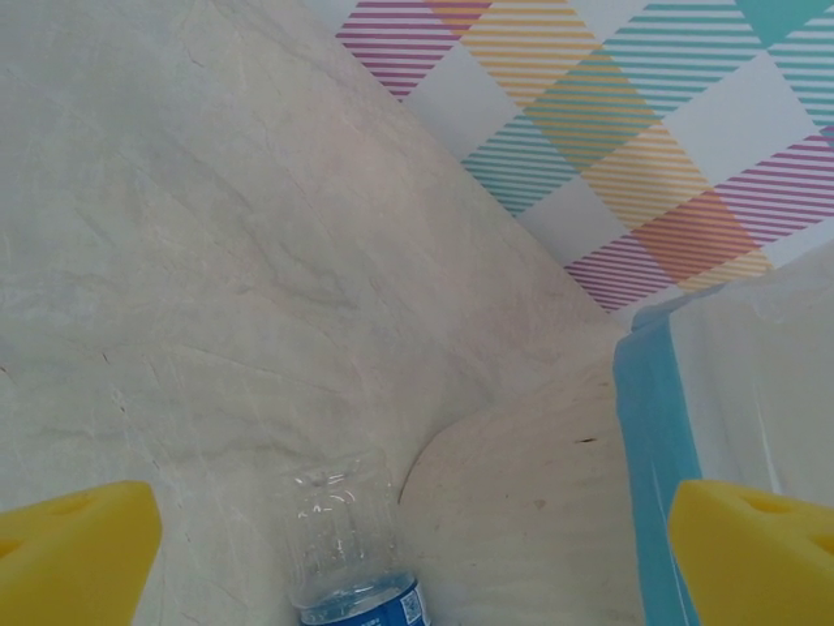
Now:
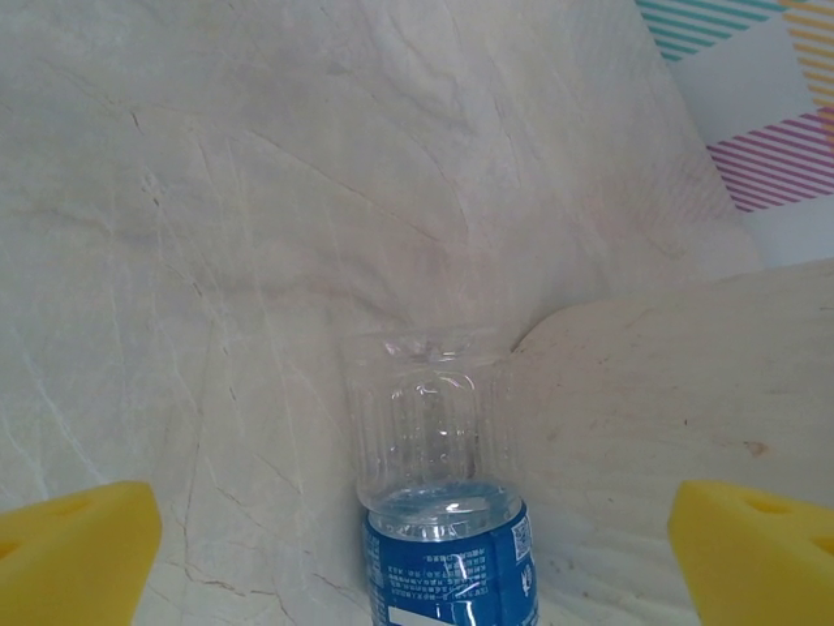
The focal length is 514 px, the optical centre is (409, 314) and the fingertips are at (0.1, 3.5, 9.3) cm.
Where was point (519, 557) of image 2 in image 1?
[410, 621]
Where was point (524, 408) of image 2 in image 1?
[415, 508]
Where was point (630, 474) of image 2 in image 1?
[481, 542]
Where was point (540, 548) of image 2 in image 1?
[436, 616]
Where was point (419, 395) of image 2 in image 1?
[317, 512]
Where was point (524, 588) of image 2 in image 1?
out of view
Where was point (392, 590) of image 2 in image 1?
out of view
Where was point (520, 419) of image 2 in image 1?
[413, 517]
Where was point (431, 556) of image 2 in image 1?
out of view
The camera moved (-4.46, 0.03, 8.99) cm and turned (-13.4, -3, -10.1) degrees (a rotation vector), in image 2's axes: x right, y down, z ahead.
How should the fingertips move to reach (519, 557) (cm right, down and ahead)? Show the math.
Match in image 1: (410, 621)
Lens distortion: small
Corrected for the turn = (410, 621) rotated by (13.4, 3, 10.1) degrees = (397, 474)
Disparity in x = 397 − 519 = -122 px
Pixels from centre = 397 − 409 = -12 px
Depth = (focal length × move right − pixels from centre × move ahead) / disparity = (514 × (-4.46) − (-12) × 8.99) / (-122) = (-2292.44 − (-107.88)) / (-122) = -2184.56 / (-122) = 17.9 cm
Right of the camera = (x − centre x) × depth / focal length = (519 − 409) × 17.9 / 514 = 3.8 cm
Down from the camera = (y − centre y) × depth / focal length = (557 − 314) × 17.9 / 514 = 8.5 cm
Offset = (right, down, depth) − fingertips = (3.8, 8.5, 17.9) − (0.1, 3.5, 9.3) = (3.7, 5.0, 8.6) cm
Between the fingers? no
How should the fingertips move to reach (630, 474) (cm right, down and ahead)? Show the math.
Match in image 1: (481, 542)
Lens distortion: small
Corrected for the turn = (481, 542) rotated by (13.4, 3, 10.1) degrees = (474, 421)
Disparity in x = 474 − 630 = -156 px
Pixels from centre = 474 − 409 = 65 px
Depth = (focal length × move right − pixels from centre × move ahead) / disparity = (514 × (-4.46) − 65 × 8.99) / (-156) = (-2292.44 − 584.35) / (-156) = -2876.79 / (-156) = 18.4 cm
Right of the camera = (x − centre x) × depth / focal length = (630 − 409) × 18.4 / 514 = 7.9 cm
Down from the camera = (y − centre y) × depth / focal length = (474 − 314) × 18.4 / 514 = 5.7 cm
Offset = (right, down, depth) − fingertips = (7.9, 5.7, 18.4) − (0.1, 3.5, 9.3) = (7.8, 2.2, 9.1) cm
Between the fingers? no
